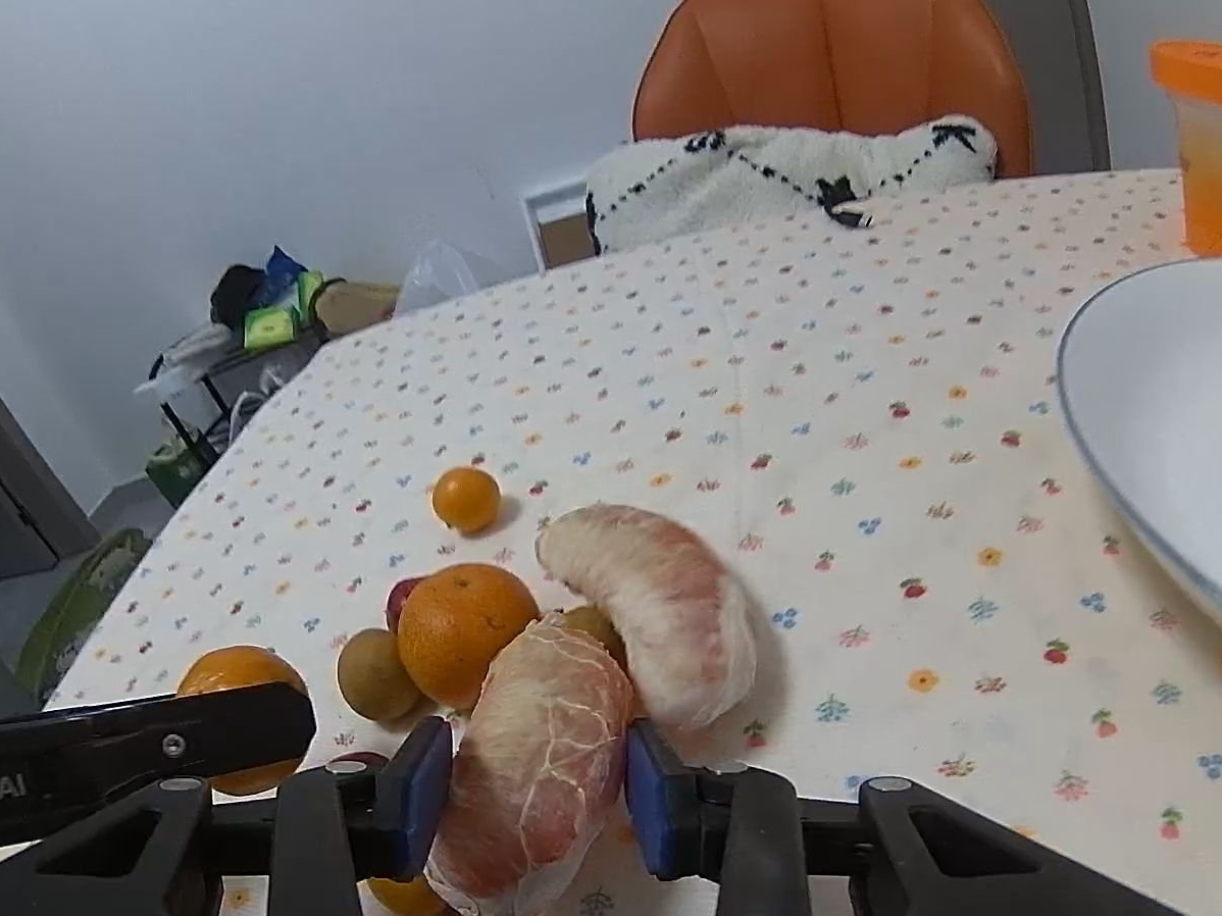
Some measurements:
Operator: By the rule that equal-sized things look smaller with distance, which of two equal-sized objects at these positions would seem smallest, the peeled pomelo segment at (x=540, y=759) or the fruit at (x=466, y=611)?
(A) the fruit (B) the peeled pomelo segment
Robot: (A)
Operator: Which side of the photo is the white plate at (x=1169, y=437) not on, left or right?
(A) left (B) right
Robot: (A)
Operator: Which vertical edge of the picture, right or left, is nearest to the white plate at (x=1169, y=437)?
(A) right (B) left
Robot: (A)
